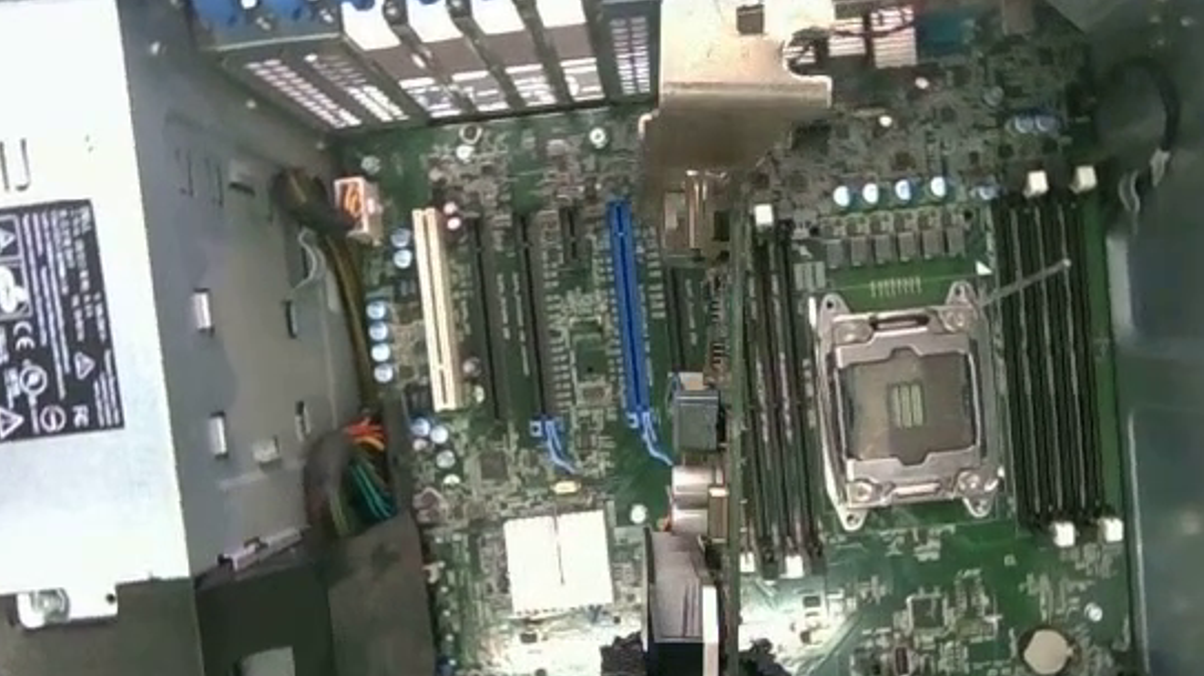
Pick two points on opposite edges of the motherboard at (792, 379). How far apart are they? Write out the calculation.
Actual size ≈ 31.2 cm
Opposite edges: (391, 427), (1109, 342)
Size in pixels = √((1109 − 391)² + (427 − 342)²) = 723 px
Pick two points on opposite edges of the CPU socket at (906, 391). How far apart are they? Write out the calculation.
Actual size ≈ 8.3 cm
Opposite edges: (898, 310), (917, 502)
Size in pixels = √((917 − 898)² + (502 − 310)²) = 193 px
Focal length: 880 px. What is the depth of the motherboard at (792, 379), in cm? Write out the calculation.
Distance = focal length × actual size / size in pixels = 880 × 31.2 / 723 = 38.0 cm
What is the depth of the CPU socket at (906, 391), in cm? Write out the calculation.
Distance = focal length × actual size / size in pixels = 880 × 8.3 / 193 = 37.8 cm
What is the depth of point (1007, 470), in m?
0.379
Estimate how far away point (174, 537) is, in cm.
24.2
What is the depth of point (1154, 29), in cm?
31.3
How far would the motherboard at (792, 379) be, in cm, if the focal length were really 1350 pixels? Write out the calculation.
Distance = focal length × actual size / size in pixels = 1350 × 31.2 / 723 = 58.3 cm
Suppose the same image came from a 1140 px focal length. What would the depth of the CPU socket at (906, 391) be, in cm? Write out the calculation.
Distance = focal length × actual size / size in pixels = 1140 × 8.3 / 193 = 49.0 cm
